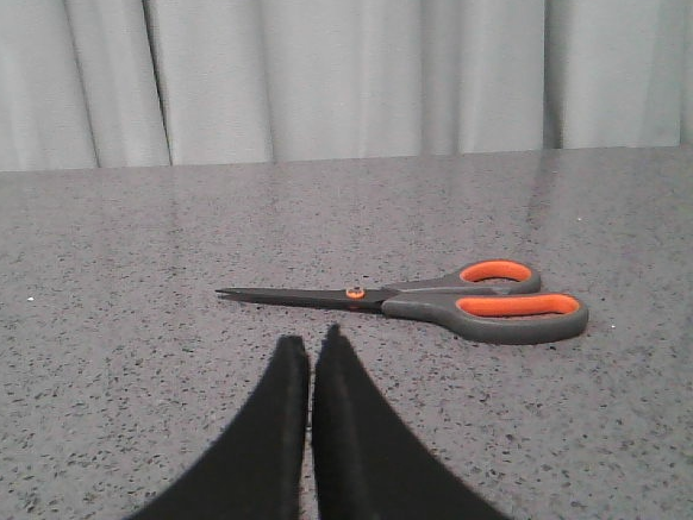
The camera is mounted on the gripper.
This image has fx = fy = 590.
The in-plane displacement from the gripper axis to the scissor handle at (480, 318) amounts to 8.8 centimetres right and 8.4 centimetres down.
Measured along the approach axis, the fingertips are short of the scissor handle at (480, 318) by 16.2 centimetres.
